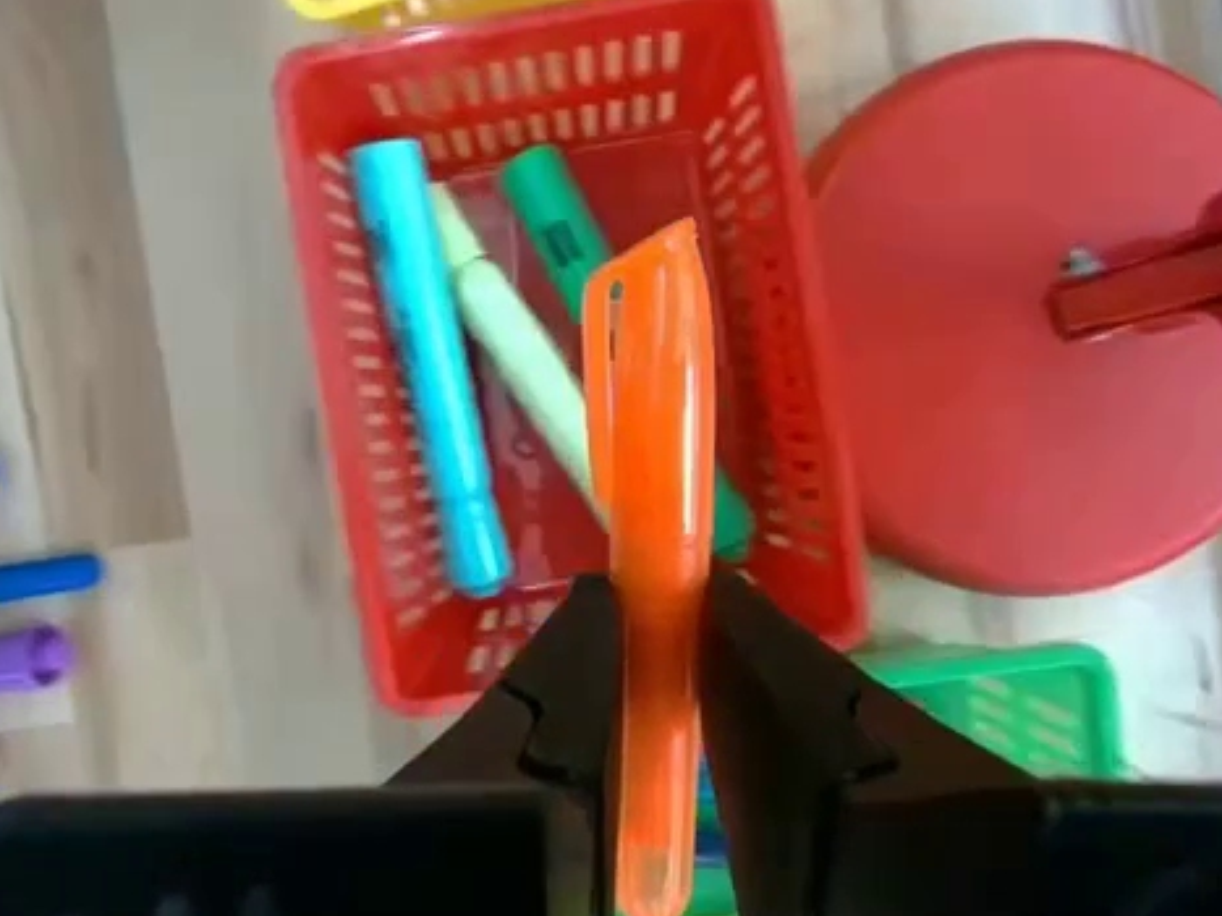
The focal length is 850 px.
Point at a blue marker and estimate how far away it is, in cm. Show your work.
Position in the image: (391, 171)
Opposite edges: (382, 141), (481, 594)
Size in pixels = √((481 - 382)² + (594 - 141)²) = 464 px
Real size ≈ 11.7 cm
Distance from the camera = focal length · real size / size in pixels = 850 · 11.7 / 464 = 21.4 cm
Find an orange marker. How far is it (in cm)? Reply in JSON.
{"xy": [647, 291], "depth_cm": 9.4}
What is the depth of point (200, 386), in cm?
24.8
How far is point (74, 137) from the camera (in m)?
0.246
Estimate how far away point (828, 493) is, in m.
0.192
